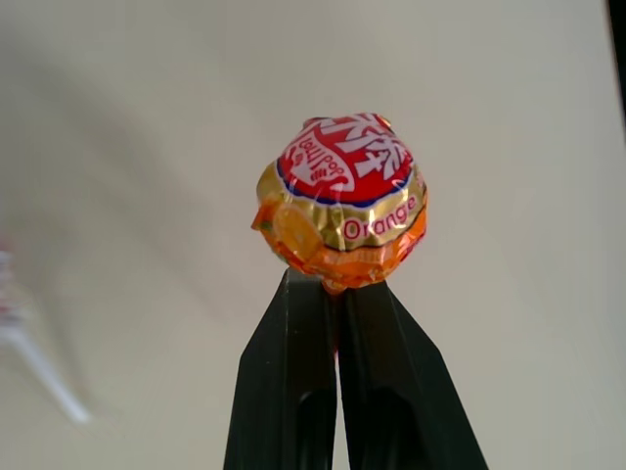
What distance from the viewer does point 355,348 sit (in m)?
0.07

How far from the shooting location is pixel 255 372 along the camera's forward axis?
63 mm

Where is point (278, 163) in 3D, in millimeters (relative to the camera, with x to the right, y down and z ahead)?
(-5, -13, 73)

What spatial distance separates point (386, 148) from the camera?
7.1cm

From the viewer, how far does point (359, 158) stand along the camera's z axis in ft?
0.23

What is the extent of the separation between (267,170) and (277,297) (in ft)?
0.08

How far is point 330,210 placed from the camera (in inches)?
2.57

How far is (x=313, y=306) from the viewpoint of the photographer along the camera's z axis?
73 millimetres

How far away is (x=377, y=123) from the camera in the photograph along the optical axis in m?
0.08

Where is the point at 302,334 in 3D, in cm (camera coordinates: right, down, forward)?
(-0.1, 1.8, 6.8)

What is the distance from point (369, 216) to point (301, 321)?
0.88 inches

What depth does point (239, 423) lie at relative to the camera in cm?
5.8

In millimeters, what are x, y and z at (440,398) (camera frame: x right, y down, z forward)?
(22, 26, 61)

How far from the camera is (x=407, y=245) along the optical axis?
0.07m
